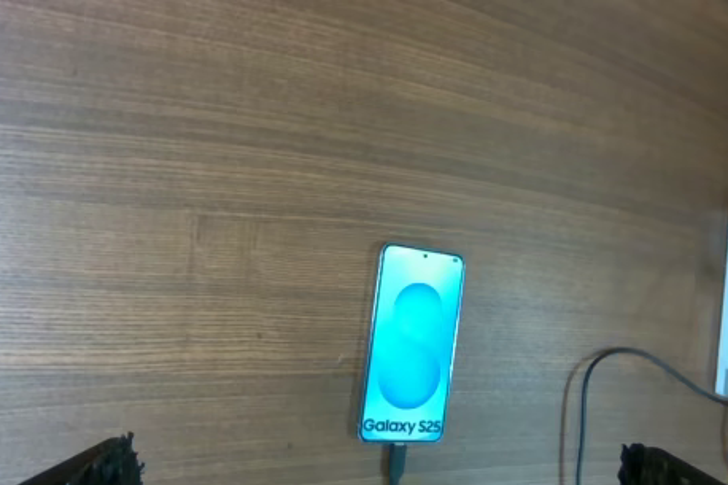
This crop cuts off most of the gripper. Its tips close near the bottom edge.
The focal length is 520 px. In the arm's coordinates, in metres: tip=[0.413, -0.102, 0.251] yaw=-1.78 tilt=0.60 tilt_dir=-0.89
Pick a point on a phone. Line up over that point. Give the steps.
Phone: at (418, 280)
Where the gripper would land: (227, 337)
Error right in the image ≈ 0.137 m
Error up in the image ≈ 0.040 m
Image right, in the arm's axes = (cos(yaw), sin(yaw)) = (cos(-1.78), sin(-1.78)) = (-0.208, -0.978)
Image up, in the arm's axes = (-sin(yaw), cos(yaw)) = (0.978, -0.208)
Move = error right × image right + error up × image up = 0.137 × (-0.208, -0.978) + 0.040 × (0.978, -0.208) = (0.011, -0.142) m
New position = tip + move = (0.413, -0.102) + (0.011, -0.142) = (0.424, -0.244) m
Length of the move = √(0.011² + (-0.142)²) = 0.142 m
Lined up to begin with (within 0.02 m)? 0.142 ≥ 0.02, so no
